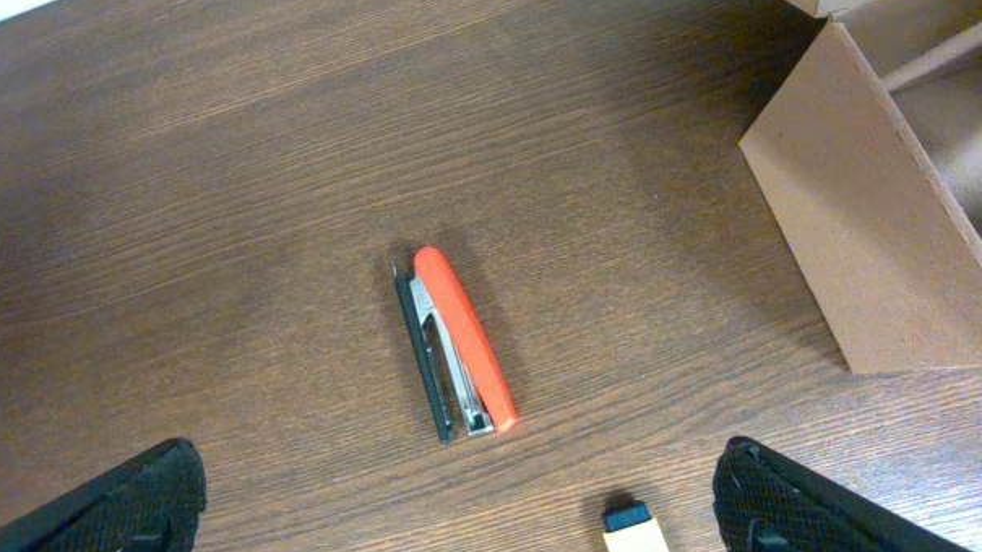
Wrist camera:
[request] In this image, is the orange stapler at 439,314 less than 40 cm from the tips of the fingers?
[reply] Yes
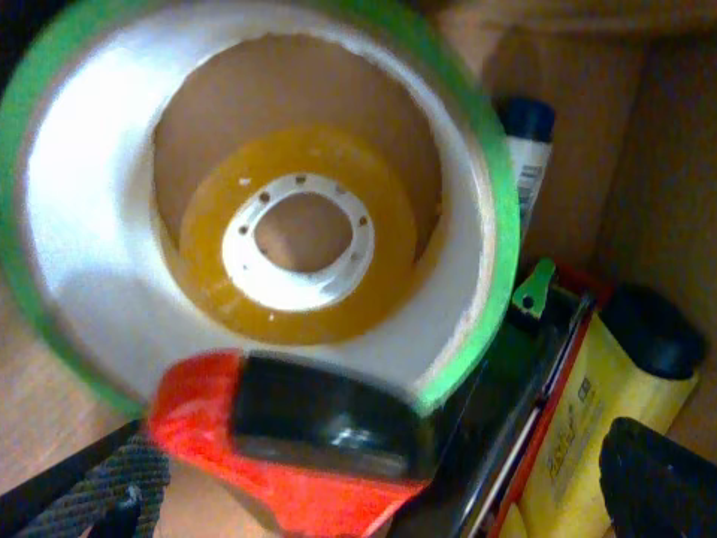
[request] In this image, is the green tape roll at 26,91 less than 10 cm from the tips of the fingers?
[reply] Yes
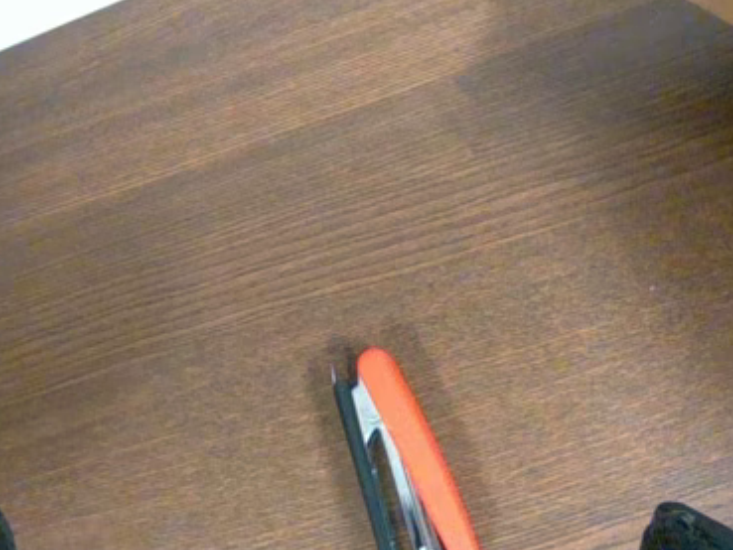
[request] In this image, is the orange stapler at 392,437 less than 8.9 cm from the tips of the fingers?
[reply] No
